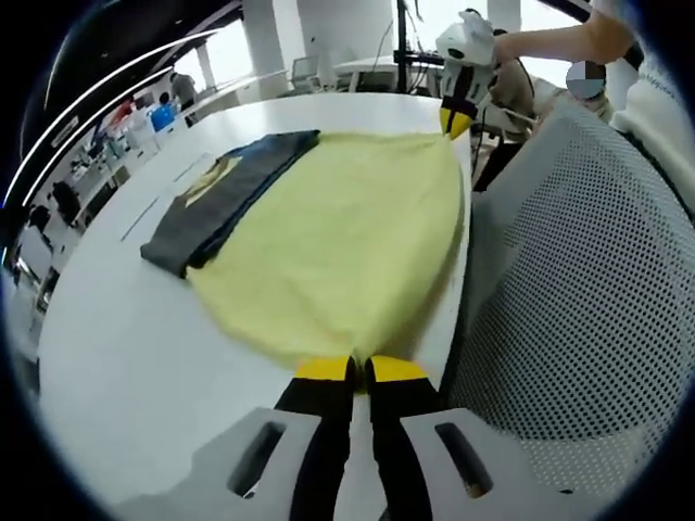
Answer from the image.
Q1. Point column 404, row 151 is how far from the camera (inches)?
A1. Somewhere near 12.1 in.

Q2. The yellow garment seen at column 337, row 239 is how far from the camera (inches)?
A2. Somewhere near 8.5 in.

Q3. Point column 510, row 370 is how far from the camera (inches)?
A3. Somewhere near 4.2 in.

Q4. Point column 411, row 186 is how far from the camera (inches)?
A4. Somewhere near 10.1 in.

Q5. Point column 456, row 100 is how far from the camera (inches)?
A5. Somewhere near 10.1 in.

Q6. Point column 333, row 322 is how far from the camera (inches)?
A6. Somewhere near 6.1 in.

